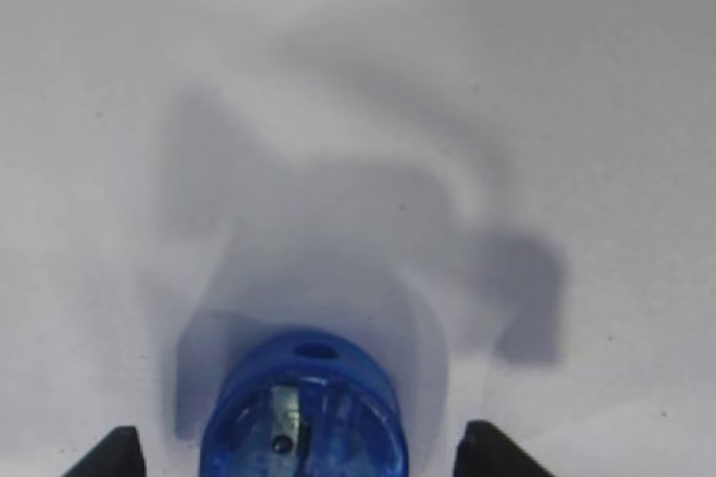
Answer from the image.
Input: gap between jaw tips and the translucent blue plastic pencil sharpener near (302,465) in centimeters?
Output: Approximately 0.4 cm.
